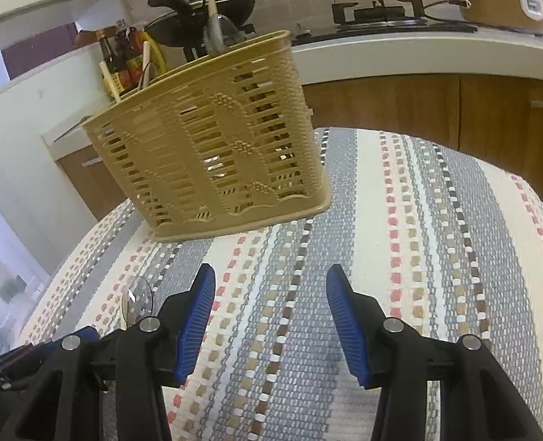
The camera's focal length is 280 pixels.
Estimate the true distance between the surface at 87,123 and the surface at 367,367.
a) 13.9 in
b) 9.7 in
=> b) 9.7 in
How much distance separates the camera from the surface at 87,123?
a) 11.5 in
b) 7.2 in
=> b) 7.2 in
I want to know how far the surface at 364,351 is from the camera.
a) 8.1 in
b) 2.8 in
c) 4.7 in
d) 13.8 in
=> b) 2.8 in
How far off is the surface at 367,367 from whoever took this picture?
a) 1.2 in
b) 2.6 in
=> b) 2.6 in
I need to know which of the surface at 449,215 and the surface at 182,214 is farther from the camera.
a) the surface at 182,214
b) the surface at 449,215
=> a) the surface at 182,214
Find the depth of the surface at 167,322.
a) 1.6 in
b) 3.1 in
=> b) 3.1 in
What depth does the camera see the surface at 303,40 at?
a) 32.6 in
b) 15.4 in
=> b) 15.4 in
